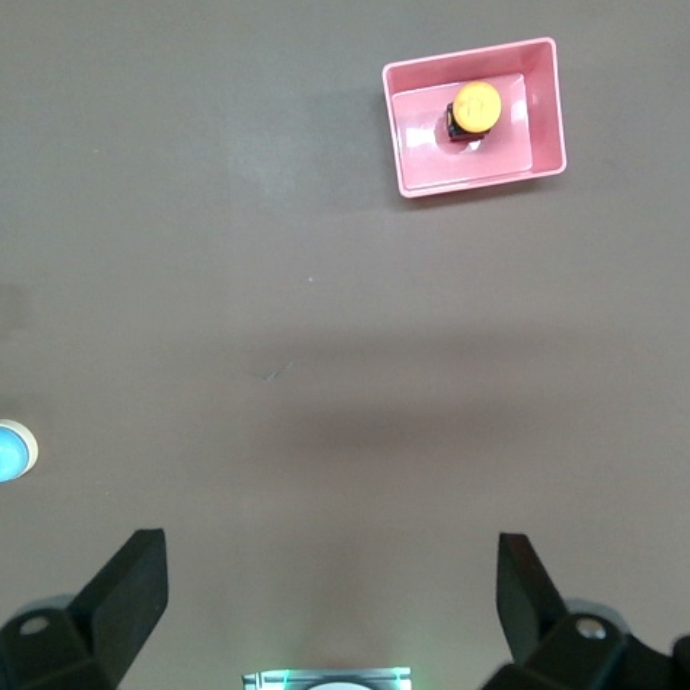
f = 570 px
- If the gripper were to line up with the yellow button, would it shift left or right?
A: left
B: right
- B
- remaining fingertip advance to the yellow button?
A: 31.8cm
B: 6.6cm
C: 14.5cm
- A
